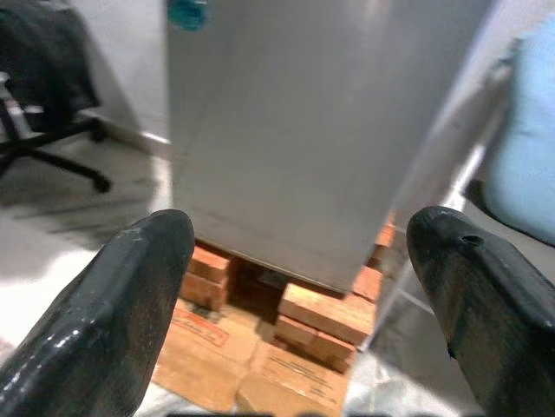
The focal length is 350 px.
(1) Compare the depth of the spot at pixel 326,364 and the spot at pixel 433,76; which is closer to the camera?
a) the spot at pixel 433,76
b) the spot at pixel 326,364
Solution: a
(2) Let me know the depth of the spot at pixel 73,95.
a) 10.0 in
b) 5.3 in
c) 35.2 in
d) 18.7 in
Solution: c
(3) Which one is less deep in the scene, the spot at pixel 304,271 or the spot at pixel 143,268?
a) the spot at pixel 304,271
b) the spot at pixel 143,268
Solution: b
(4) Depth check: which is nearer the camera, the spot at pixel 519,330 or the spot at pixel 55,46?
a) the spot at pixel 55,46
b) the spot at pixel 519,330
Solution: b
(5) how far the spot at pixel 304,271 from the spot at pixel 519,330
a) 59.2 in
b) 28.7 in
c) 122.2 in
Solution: b
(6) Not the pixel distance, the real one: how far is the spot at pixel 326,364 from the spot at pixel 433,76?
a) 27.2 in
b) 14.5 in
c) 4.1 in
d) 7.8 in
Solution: a
